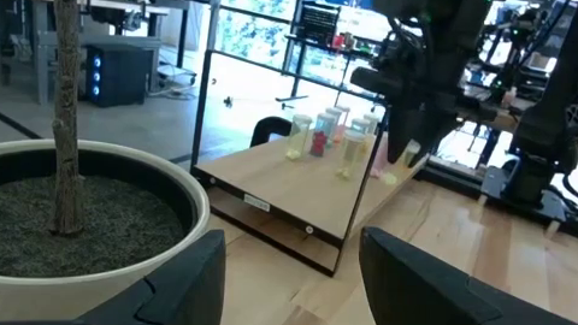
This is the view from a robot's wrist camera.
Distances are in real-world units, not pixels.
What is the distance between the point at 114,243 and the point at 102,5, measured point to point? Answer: 311.4 cm
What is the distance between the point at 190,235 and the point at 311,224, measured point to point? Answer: 24.5 cm
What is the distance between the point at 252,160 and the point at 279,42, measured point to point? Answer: 365.3 cm
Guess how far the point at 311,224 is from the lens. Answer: 40.1 cm
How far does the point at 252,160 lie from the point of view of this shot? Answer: 52.1 cm
